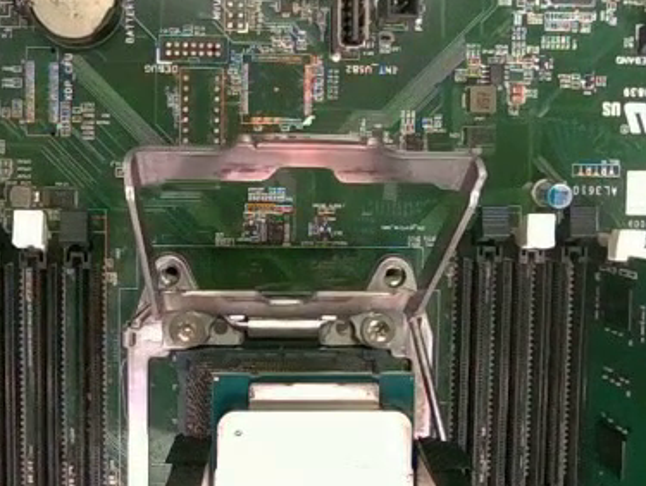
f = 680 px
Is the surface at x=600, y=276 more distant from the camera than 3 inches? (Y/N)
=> Y
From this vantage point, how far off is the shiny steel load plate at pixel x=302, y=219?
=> approximately 6.8 inches
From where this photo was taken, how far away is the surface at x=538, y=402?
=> approximately 7.1 inches
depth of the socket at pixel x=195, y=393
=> approximately 6.1 inches
